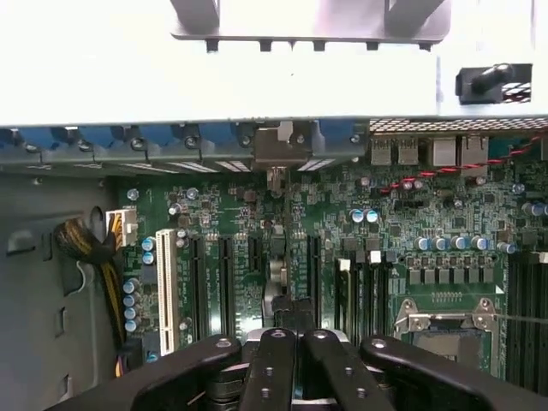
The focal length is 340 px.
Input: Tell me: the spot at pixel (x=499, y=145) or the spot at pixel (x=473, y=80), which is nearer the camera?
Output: The spot at pixel (x=473, y=80)
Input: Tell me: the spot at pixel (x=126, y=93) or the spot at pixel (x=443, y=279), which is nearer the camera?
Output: The spot at pixel (x=126, y=93)
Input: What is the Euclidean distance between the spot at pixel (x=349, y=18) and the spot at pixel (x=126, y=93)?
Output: 217 millimeters
